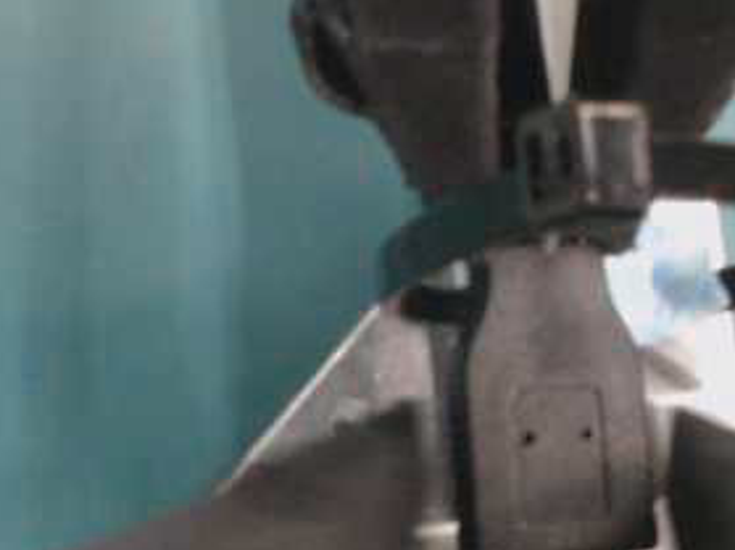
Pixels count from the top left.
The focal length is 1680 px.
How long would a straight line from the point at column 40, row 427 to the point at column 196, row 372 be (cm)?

1.9cm.

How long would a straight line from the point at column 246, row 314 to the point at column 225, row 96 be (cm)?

2.7cm.

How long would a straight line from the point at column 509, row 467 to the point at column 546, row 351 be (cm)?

1.1cm.

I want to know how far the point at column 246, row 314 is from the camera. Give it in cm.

20.5cm.

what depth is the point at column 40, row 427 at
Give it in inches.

7.9in.

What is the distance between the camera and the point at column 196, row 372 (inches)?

8.0in.

